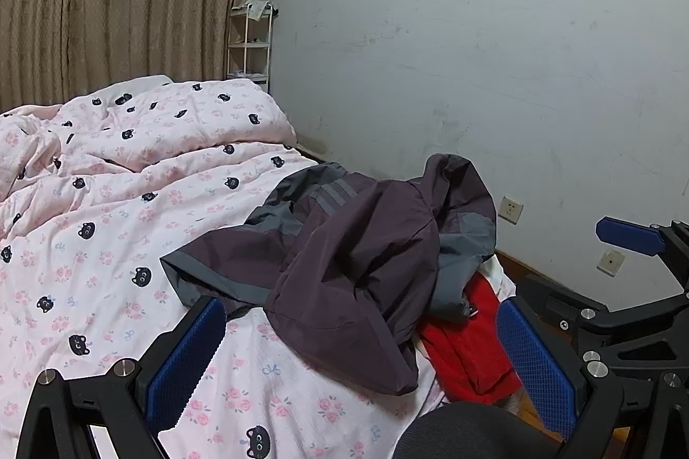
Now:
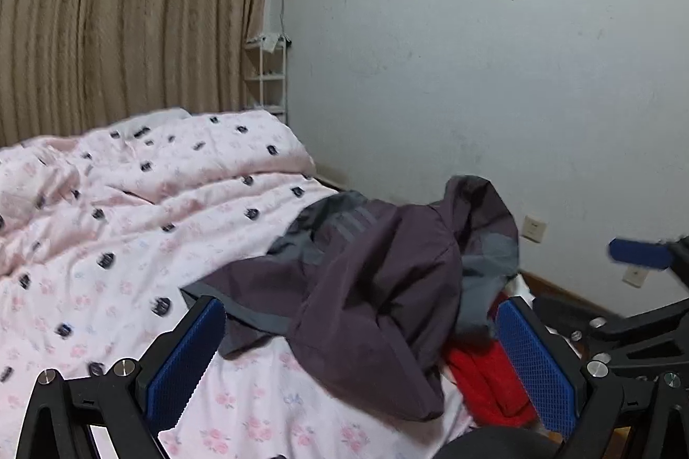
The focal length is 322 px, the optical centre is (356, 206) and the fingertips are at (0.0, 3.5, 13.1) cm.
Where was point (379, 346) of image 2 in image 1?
[356, 319]
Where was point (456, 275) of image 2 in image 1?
[433, 252]
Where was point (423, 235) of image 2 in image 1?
[403, 211]
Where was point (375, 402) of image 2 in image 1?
[351, 374]
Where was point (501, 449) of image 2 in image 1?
[479, 432]
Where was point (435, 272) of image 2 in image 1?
[413, 248]
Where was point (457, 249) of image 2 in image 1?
[435, 227]
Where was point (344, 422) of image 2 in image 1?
[321, 393]
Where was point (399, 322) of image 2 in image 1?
[375, 296]
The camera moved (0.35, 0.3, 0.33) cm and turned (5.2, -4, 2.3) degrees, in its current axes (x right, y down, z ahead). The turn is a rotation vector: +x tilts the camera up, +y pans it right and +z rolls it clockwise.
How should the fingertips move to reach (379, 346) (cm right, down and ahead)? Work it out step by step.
In image 1: (356, 319)
Lens distortion: small
With the camera's turn undone = (356, 319) rotated by (-5.2, 4, -2.3) degrees = (384, 353)
Disparity in y = 353 − 346 = 7 px, too small to triangulate
Estimated depth ≈ 23.8 cm
Right of the camera ≈ 1.8 cm
Down from the camera ≈ 11.1 cm
Offset = (right, down, depth) − fingertips = (1.8, 11.1, 23.8) − (0.0, 3.5, 13.1) = (1.8, 7.6, 10.7) cm
Between the fingers? no
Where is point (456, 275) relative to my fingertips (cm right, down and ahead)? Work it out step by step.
In image 1: (433, 252)
Lens distortion: small
With the camera's turn undone = (433, 252) rotated by (-5.2, 4, -2.3) degrees = (461, 280)
Disparity in x = 461 − 456 = 5 px, too small to triangulate
Estimated depth ≈ 31.0 cm
Right of the camera ≈ 10.1 cm
Down from the camera ≈ 6.9 cm
Offset = (right, down, depth) − fingertips = (10.1, 6.9, 31.0) − (0.0, 3.5, 13.1) = (10.1, 3.4, 17.9) cm
Between the fingers? no
